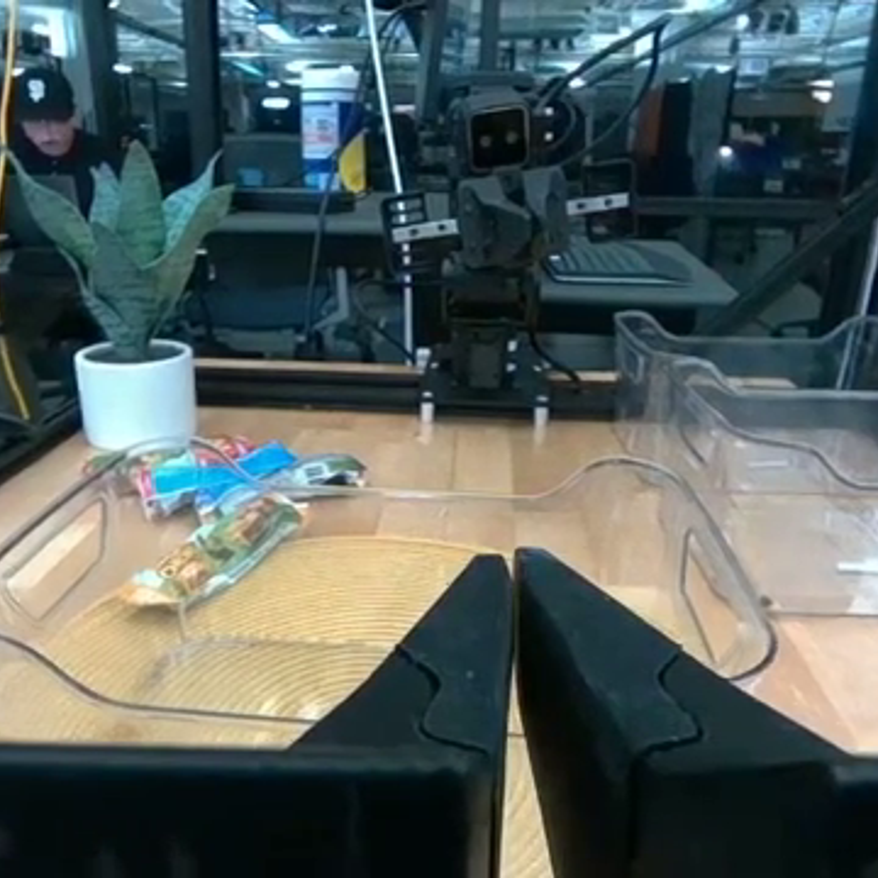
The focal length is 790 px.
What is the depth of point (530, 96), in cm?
57.3
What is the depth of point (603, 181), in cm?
58.2
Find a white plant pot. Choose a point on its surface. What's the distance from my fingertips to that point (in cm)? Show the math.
Where the fingertips would meet: at (490, 585), depth: about 11.0 cm
White plant pot: at (135, 393), depth: about 65.1 cm
Forward = object depth - fingertip depth = 65.1 - 11.0 = 54.1 cm
Right of the fingertips: about -24.3 cm
Down from the fingertips: about -6.3 cm
Straight-line distance = sqrt(forward^2 + right^2 + down^2) = sqrt(54.1^2 + (-24.3)^2 + (-6.3)^2) = 59.6 cm
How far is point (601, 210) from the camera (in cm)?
58.0
